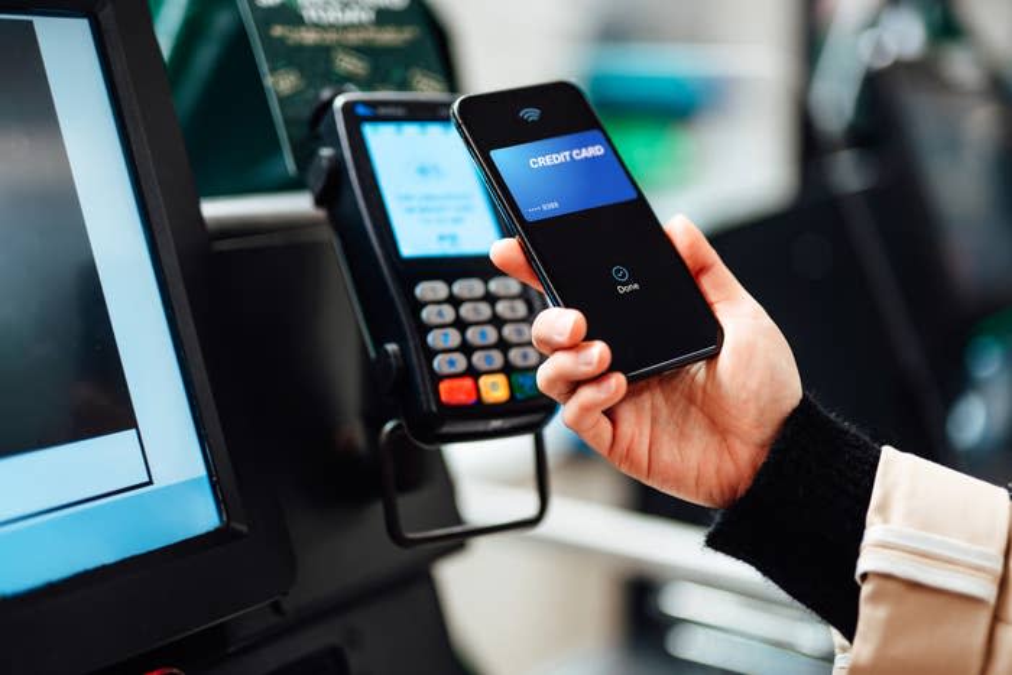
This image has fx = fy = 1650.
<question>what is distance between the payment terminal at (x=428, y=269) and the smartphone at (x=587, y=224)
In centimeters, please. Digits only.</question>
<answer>7.3</answer>
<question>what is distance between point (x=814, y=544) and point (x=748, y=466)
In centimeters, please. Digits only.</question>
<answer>4.7</answer>
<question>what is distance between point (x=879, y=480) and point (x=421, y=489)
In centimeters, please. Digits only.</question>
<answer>21.3</answer>
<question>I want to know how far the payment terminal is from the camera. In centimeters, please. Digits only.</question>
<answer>72.4</answer>
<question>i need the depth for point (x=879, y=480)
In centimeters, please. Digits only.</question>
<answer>71.2</answer>
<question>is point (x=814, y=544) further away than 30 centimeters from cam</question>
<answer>Yes.</answer>
